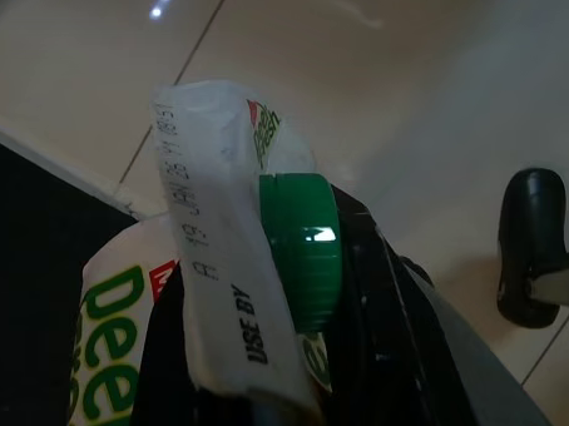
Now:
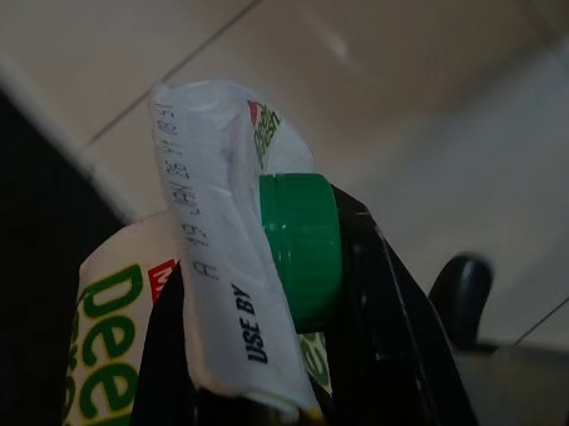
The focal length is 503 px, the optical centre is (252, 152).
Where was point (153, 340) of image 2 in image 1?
on the gripper
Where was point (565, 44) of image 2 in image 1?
out of view
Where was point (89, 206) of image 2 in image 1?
hidden
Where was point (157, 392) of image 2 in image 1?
on the gripper
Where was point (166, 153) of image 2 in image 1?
on the gripper
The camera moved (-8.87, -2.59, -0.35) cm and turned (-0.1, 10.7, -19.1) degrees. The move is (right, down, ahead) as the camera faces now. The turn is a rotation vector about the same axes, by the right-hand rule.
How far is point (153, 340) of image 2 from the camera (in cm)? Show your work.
Same point in image 1: it moves with the camera, so can't triangulate
Depth ≈ 6.5 cm
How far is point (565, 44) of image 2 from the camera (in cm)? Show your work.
Same point in image 1: out of view, so can't triangulate
Depth ≈ 66.1 cm
